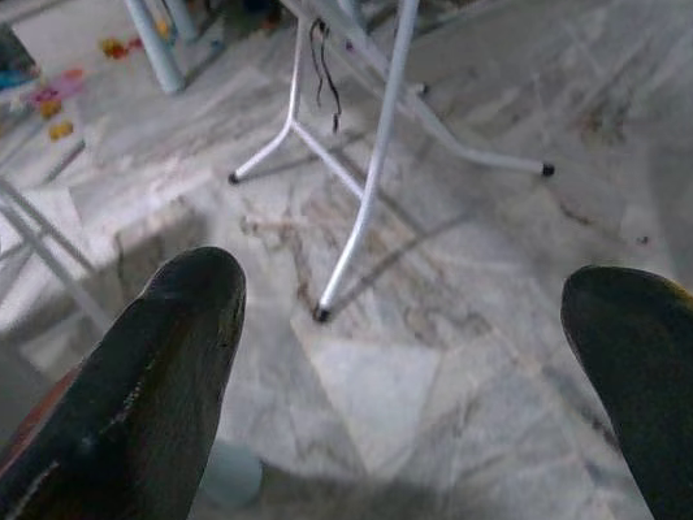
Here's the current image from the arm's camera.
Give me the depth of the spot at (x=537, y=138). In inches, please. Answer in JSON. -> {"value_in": 45.7}
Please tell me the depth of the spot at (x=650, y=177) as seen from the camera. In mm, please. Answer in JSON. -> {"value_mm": 1009}
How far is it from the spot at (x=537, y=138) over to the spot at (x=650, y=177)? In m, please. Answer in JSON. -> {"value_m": 0.257}
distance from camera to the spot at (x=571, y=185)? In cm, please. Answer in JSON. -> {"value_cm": 104.4}
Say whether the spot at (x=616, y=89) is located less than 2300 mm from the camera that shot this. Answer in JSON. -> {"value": true}
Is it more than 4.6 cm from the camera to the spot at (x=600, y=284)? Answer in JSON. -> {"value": true}
